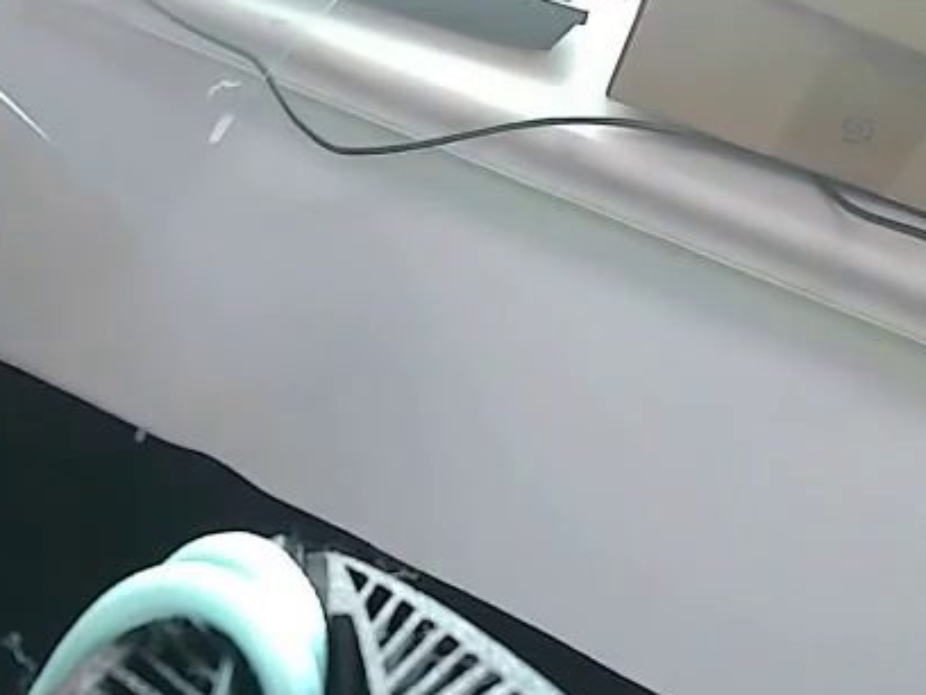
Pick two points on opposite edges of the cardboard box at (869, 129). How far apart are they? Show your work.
Actual size ≈ 4.7 cm
Edges: (849, 183), (900, 49)
Size in pixels = √((900 - 849)² + (183 - 49)²) = 143 px
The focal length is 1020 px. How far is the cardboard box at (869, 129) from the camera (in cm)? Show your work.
Depth = focal length × actual size / size in pixels = 1020 × 4.7 / 143 = 33.5 cm
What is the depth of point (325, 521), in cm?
56.9
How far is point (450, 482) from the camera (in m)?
0.507
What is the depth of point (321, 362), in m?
0.505
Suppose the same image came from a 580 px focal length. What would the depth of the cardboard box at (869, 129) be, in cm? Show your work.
Depth = focal length × actual size / size in pixels = 580 × 4.7 / 143 = 19.1 cm
